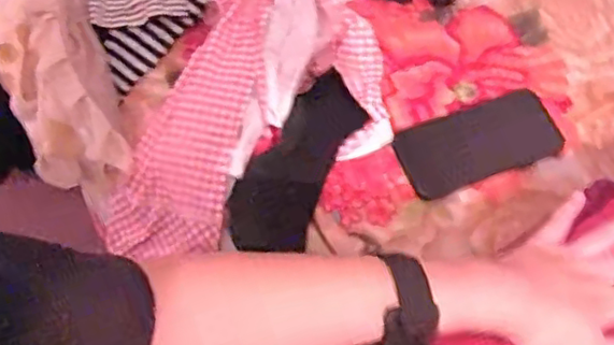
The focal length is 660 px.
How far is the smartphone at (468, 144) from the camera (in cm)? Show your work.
Edge pixels: (404, 173), (552, 118)
Actual size parallel to the image plane: about 16.1 cm
Size in the image = sqrt((552 - 404)^2 + (173 - 118)^2) = 158 px
Distance = focal length * actual size / size in the image = 660 * 16.1 / 158 = 67.3 cm
